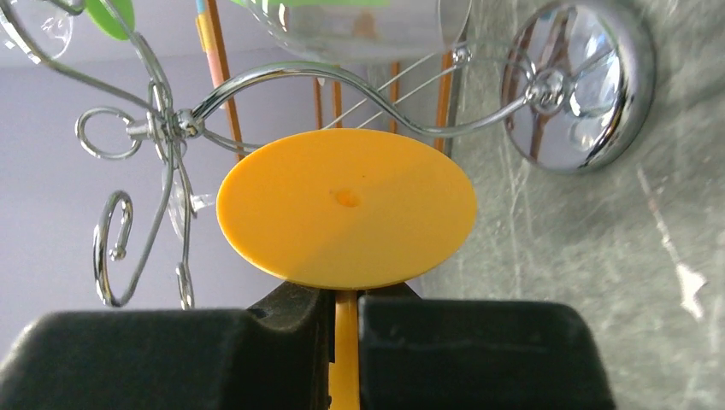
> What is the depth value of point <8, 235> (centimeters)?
62.5 centimeters.
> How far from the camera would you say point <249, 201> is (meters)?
0.103 meters.
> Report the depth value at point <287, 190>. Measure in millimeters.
108 millimeters.
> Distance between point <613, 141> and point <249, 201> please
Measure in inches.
11.1 inches.
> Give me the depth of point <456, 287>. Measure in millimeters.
590 millimeters.
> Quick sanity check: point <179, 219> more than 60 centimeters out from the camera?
No.
